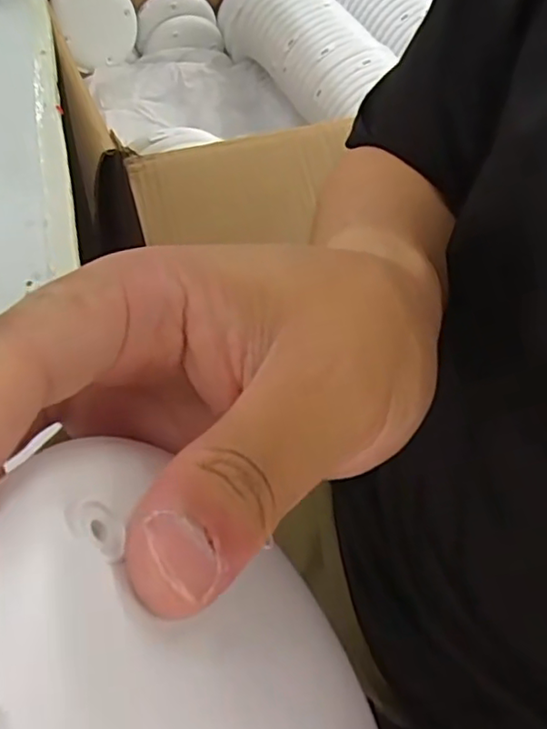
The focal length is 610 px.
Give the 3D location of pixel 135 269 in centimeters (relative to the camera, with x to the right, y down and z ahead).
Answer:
(-2.8, -1.9, 12.1)

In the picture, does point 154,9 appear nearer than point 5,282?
No

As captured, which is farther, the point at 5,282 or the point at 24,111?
the point at 24,111

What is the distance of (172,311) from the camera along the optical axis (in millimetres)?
126

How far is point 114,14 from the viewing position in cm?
70.0

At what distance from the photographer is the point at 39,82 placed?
46.0 centimetres

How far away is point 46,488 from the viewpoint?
0.104 metres

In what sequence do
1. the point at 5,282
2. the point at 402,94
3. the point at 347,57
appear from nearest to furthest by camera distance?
the point at 402,94, the point at 5,282, the point at 347,57

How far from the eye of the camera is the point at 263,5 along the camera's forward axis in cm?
66.5

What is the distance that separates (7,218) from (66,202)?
42mm

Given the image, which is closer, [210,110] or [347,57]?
[347,57]

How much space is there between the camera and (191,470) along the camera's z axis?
0.112 metres

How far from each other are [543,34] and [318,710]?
213 mm

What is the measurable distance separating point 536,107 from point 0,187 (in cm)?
33.1

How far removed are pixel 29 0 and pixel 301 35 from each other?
282mm

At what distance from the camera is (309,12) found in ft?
2.134

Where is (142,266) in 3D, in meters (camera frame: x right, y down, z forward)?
(-0.027, -0.020, 0.122)

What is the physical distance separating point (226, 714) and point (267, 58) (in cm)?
71.2

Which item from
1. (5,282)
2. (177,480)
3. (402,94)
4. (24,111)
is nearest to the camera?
(177,480)

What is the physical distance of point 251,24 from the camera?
0.679 metres

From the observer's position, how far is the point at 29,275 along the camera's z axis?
359mm

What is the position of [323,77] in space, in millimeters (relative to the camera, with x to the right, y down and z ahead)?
(51, -297, 610)

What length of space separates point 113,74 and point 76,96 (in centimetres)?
26.6
